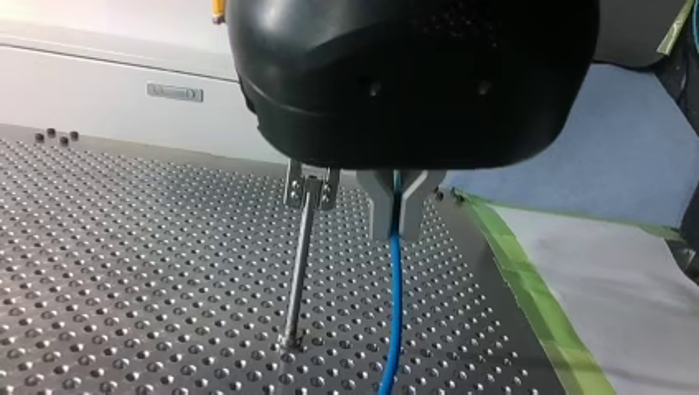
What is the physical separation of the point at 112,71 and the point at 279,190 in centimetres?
69.4

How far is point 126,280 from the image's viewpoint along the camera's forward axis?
39.1cm

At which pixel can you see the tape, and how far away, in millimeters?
(536,303), 471 millimeters

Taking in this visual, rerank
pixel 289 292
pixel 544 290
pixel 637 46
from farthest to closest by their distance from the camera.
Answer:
pixel 637 46 → pixel 544 290 → pixel 289 292

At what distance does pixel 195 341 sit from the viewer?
1.110ft

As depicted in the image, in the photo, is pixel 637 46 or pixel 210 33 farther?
pixel 210 33

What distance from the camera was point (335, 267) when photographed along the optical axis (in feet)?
1.53

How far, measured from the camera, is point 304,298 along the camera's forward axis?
412 millimetres

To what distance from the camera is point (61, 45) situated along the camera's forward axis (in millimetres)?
1074

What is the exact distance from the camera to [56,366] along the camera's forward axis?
0.30 m

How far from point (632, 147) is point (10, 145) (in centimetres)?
102.2

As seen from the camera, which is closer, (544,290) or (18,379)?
(18,379)

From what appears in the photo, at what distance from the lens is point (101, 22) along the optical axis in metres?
1.22

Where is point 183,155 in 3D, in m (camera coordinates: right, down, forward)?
(-0.233, -0.078, 0.681)

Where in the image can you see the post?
(299, 272)

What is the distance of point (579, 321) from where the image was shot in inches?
17.98

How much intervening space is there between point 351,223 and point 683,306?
371 mm

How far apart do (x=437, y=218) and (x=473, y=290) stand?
175mm

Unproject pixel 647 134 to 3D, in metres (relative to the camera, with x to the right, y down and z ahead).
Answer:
(0.577, -0.157, 0.995)
